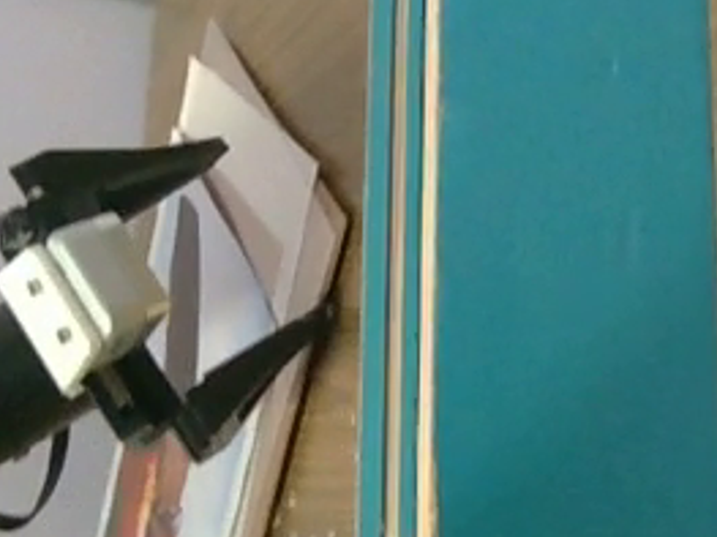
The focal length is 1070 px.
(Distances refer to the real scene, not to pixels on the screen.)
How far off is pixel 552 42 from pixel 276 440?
0.46 meters

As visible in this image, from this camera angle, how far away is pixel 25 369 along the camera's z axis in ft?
1.45

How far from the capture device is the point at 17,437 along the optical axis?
450 mm

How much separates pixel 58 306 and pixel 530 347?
0.34m

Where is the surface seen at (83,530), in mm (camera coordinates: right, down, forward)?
(-228, 221, 968)

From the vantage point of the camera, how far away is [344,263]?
1.552 feet

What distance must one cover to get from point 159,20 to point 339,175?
0.51 meters

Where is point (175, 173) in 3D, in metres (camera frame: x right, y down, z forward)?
(-0.077, -0.042, 0.486)

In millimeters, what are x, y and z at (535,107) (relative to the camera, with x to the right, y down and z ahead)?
(12, -11, 72)

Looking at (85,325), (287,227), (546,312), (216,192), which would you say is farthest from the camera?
(216,192)

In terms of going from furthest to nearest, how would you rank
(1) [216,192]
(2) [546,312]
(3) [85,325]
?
(1) [216,192] > (3) [85,325] > (2) [546,312]

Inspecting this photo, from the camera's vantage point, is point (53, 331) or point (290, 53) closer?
point (53, 331)

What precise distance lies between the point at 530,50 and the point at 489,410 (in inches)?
0.98

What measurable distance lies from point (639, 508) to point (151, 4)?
103.1 cm

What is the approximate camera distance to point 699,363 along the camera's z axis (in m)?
0.07

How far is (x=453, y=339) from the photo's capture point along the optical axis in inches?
2.74

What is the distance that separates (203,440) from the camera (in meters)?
0.45

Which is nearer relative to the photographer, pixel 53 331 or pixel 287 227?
pixel 53 331

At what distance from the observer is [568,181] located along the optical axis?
0.234 ft

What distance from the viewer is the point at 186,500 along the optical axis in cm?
66.7

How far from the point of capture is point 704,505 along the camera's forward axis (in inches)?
2.66

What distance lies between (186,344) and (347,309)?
25.2 centimetres

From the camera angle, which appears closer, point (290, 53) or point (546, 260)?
point (546, 260)
